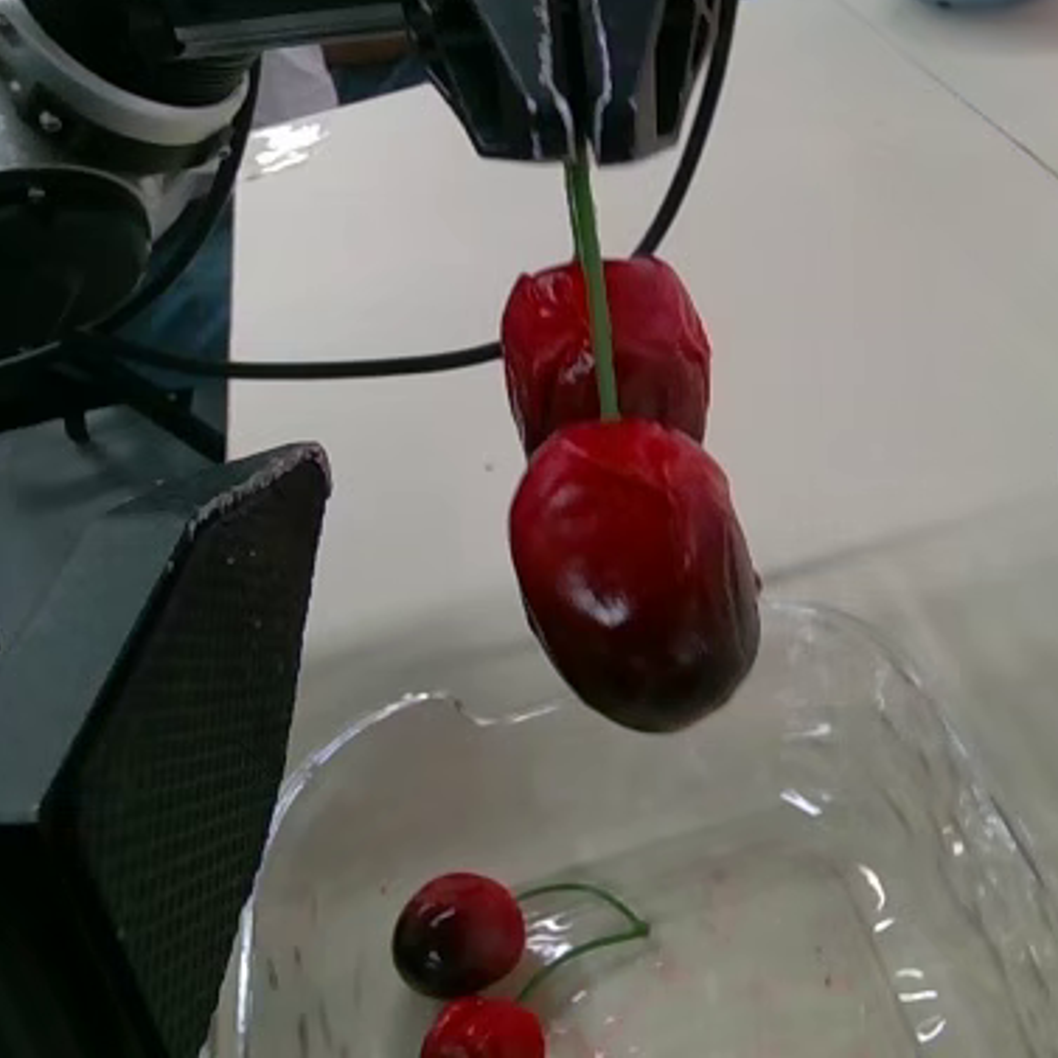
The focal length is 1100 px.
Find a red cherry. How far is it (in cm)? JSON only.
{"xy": [461, 930], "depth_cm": 26.2}
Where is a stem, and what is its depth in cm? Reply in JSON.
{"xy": [641, 930], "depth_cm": 27.6}
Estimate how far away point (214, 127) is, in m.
0.280
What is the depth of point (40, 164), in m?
0.255
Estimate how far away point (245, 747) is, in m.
0.078
